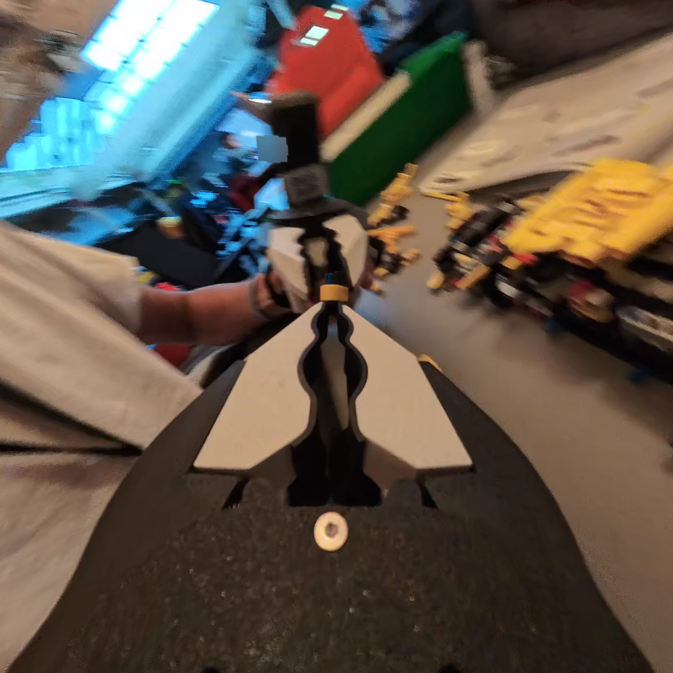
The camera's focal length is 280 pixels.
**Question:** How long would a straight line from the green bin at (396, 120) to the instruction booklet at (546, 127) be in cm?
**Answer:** 23.2

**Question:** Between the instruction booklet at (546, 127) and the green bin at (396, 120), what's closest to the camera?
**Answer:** instruction booklet

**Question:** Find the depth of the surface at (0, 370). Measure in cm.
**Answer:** 21.7

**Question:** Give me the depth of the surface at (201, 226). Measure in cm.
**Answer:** 325.0

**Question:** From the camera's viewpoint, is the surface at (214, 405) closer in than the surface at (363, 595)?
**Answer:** Nope.

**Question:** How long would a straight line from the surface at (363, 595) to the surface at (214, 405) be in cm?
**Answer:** 5.7

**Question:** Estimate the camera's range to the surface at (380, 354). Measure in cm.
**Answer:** 9.8

